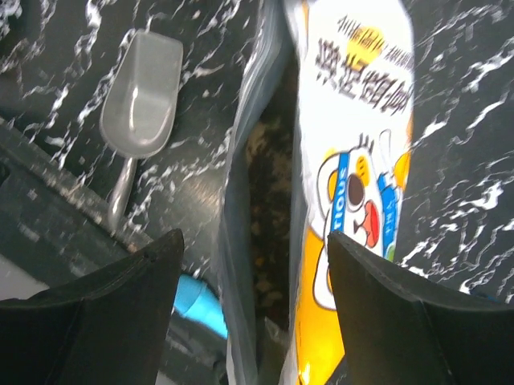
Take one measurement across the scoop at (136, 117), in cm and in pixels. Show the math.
Real span ≈ 24.4 cm
Edges: (107, 221), (160, 36)
Span in pixels = √((160 - 107)² + (221 - 36)²) = 192 px
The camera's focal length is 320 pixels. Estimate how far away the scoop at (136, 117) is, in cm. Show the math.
Depth = focal length × real span / span in pixels = 320 × 24.4 / 192 = 40.7 cm
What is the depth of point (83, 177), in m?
0.408
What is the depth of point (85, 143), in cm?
39.9
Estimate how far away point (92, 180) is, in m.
0.409
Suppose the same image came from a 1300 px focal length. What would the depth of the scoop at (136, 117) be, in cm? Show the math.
Depth = focal length × real span / span in pixels = 1300 × 24.4 / 192 = 165.2 cm
